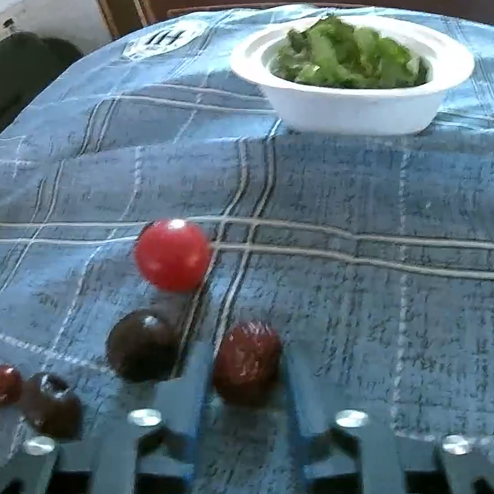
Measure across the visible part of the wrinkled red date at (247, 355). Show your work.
Physical size ≈ 3.0 cm
Endpoints: (240, 405), (253, 321)
Apparent size = √((253 - 240)² + (405 - 321)²) = 85 px
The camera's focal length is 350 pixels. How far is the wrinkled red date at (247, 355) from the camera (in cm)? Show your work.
Distance = focal length × physical size / apparent size = 350 × 3.0 / 85 = 12.4 cm
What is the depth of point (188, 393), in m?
0.091
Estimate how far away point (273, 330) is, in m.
0.126
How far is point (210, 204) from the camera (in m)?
0.188
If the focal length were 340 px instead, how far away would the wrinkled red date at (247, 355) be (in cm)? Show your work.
Distance = focal length × physical size / apparent size = 340 × 3.0 / 85 = 12.0 cm
